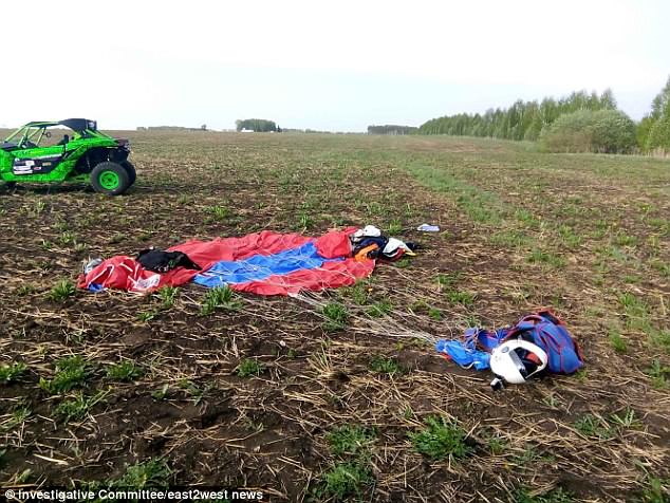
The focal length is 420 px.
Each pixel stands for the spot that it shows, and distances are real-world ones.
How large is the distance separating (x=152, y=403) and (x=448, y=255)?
470 cm

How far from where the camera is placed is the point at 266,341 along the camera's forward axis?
3709 millimetres

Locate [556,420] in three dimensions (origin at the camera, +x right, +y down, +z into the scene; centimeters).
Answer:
(152, 116, 288)

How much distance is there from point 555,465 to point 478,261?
12.6 feet

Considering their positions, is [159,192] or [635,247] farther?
[159,192]

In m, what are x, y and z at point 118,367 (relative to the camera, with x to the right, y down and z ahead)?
(-1.64, 0.88, 3.17)

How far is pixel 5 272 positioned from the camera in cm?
494

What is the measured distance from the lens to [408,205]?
1030 cm

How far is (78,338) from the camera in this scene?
3576 millimetres

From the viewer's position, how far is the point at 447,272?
18.5 ft

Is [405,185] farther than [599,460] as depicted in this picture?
Yes

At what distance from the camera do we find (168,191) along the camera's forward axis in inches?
424

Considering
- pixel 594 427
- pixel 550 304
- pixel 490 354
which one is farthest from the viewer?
pixel 550 304

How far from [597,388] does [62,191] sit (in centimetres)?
1128

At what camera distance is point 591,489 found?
2.35 meters

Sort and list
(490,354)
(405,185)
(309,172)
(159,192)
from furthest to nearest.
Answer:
1. (309,172)
2. (405,185)
3. (159,192)
4. (490,354)

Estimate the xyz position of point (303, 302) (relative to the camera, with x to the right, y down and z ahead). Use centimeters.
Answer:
(-34, 55, 451)

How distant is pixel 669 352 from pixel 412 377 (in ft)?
7.88

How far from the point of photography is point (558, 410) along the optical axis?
2975 mm

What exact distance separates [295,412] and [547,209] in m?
9.21

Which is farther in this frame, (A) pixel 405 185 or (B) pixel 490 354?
(A) pixel 405 185

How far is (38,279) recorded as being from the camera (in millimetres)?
4766

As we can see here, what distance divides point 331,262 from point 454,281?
5.37 feet
